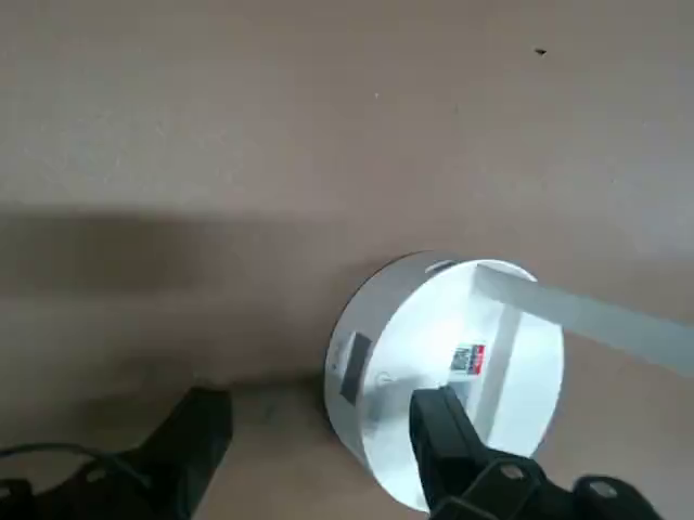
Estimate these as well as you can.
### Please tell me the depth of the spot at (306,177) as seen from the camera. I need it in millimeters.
180mm.

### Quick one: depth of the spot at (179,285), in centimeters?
16.3cm.

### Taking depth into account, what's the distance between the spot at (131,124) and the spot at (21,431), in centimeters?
11.5cm.

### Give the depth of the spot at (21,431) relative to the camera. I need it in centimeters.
14.6cm.

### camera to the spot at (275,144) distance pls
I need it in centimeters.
17.3cm.

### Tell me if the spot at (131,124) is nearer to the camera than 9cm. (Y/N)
N.

